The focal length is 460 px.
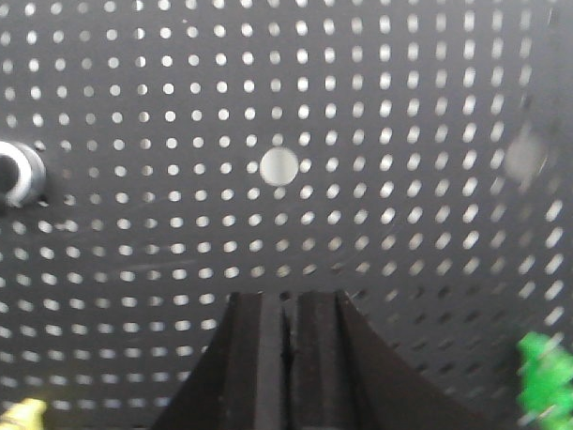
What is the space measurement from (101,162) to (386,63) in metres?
0.179

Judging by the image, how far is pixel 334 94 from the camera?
0.272 m

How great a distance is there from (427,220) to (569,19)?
143 mm

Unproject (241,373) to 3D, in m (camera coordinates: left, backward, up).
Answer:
(0.008, -0.083, -0.028)

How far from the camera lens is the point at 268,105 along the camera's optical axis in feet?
0.897

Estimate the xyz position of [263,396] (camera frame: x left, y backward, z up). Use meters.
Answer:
(0.004, -0.078, -0.030)

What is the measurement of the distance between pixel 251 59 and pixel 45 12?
0.125 meters

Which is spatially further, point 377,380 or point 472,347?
point 472,347

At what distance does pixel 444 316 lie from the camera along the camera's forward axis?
0.915 feet

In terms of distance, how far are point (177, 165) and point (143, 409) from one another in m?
0.152

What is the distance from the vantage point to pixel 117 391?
292 mm

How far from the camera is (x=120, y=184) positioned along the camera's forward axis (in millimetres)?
280

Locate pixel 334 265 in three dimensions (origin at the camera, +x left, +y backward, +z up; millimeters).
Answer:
(-29, -279, -30)

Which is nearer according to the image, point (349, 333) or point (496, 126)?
point (349, 333)

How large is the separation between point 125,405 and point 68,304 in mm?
71

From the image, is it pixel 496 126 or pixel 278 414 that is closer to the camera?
pixel 278 414

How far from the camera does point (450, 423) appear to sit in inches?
2.52

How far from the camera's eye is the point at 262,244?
28.0 cm

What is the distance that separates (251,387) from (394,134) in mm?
218

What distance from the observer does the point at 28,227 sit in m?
0.284

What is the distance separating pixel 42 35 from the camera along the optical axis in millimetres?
276
